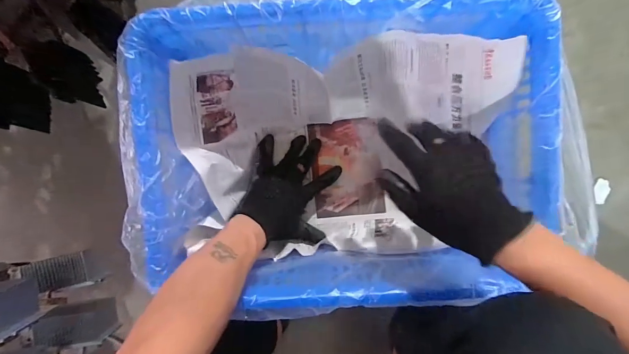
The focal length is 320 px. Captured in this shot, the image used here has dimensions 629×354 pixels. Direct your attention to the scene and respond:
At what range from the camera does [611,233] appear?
628 mm

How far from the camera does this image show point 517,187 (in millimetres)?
417

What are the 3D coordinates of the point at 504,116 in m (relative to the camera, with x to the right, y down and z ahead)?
(0.252, -0.080, 0.424)

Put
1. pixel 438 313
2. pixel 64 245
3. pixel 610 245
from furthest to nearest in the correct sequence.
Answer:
pixel 64 245 > pixel 610 245 > pixel 438 313

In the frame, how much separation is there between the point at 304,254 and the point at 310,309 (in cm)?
13.4

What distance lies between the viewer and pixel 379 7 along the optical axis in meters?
0.354

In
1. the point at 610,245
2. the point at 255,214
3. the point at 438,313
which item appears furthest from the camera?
the point at 610,245

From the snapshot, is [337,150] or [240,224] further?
[337,150]

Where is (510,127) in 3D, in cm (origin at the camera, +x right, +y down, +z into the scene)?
(25.4, -6.5, 41.5)

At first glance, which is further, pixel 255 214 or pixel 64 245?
pixel 64 245

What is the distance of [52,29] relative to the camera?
22.46 inches

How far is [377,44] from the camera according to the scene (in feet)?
1.400

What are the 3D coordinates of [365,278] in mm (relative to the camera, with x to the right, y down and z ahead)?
(65, 130, 411)

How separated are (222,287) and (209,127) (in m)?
0.227

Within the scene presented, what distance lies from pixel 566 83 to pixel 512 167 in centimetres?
11.2

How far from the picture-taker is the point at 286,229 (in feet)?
1.744

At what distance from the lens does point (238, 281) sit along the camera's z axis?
13.85 inches

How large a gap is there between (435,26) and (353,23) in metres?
0.109

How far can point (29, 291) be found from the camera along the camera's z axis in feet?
1.321

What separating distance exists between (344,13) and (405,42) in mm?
100

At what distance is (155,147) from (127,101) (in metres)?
0.059

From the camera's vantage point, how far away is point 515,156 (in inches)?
16.28

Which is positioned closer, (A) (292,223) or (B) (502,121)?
(B) (502,121)
